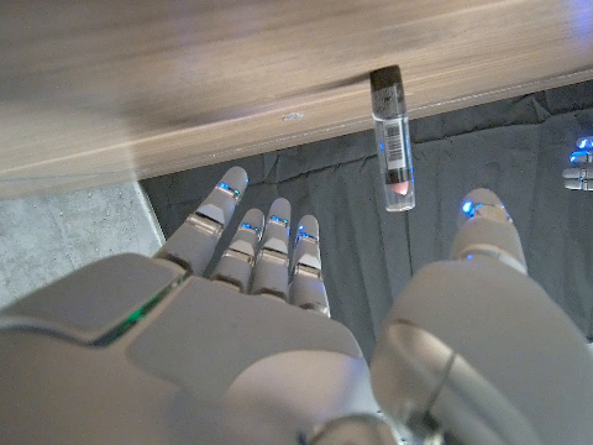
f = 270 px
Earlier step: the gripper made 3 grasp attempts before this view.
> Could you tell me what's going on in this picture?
A silvery robotic hand reaches toward a clear, black-capped tube that looks like a lipstick, with a wood-grain surface and dark cloth behind it.
> How far does the camera sit from the lipstick at (392, 136)?
15 centimetres
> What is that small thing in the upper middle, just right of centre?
It looks like a lipstick in a clear tube with a black cap and a barcode sticker.
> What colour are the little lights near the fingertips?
Blue
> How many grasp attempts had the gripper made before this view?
It had made 3 grasp attempts.
